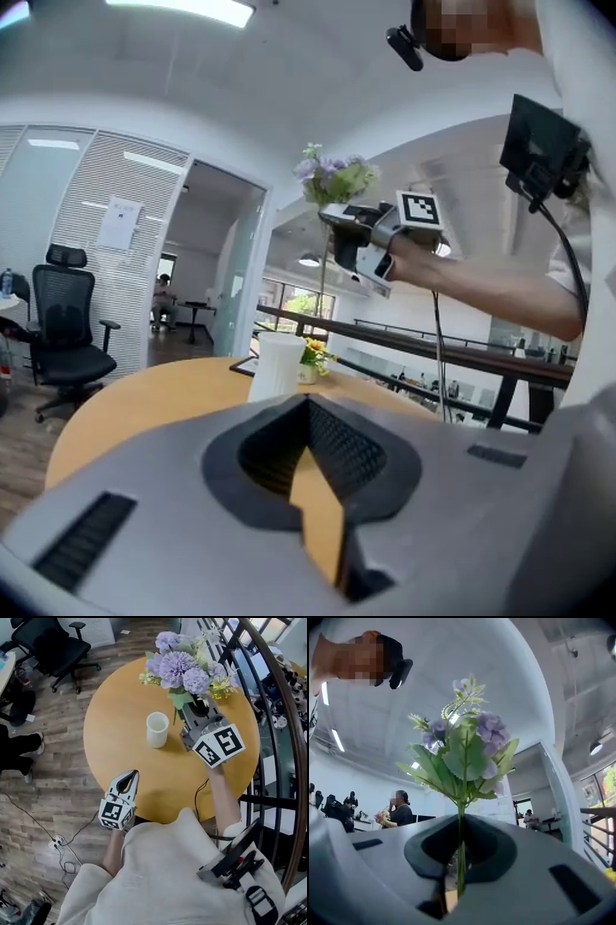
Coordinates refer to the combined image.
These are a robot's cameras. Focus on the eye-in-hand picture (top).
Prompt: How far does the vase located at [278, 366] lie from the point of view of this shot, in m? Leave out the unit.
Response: 0.257

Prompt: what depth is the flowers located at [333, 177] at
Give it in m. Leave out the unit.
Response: 0.274

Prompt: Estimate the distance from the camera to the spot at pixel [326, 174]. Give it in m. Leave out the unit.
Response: 0.273

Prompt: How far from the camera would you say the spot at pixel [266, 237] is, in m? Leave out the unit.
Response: 1.826

